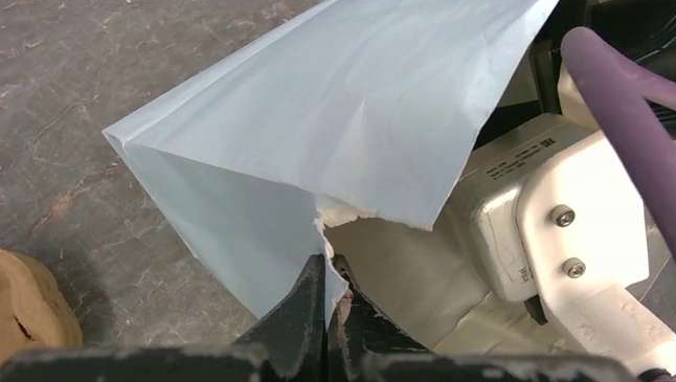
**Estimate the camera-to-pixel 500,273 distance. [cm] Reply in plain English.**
Its depth is about 12.5cm.

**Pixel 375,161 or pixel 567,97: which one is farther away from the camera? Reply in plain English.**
The farther one is pixel 567,97.

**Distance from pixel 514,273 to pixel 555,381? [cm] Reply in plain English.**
roughly 9.9cm

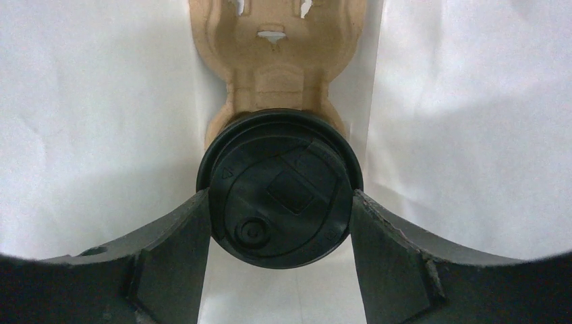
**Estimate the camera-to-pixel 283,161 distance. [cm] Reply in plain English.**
Its depth is about 13.4cm.

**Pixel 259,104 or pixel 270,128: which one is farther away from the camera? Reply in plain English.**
The farther one is pixel 259,104.

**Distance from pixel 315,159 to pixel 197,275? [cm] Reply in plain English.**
roughly 7.0cm

